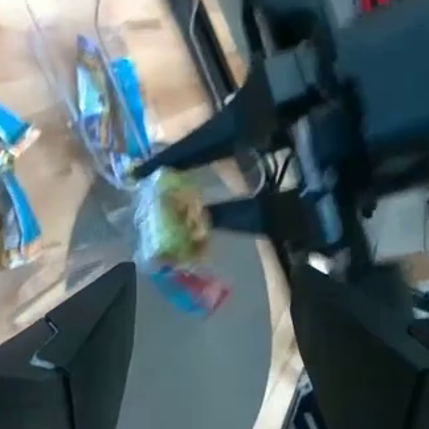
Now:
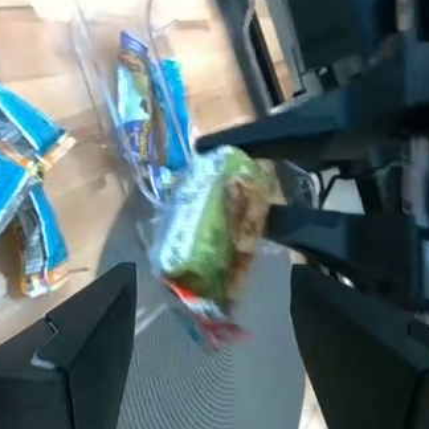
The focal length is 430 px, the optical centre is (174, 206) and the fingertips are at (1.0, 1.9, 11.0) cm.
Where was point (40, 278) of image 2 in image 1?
[17, 253]
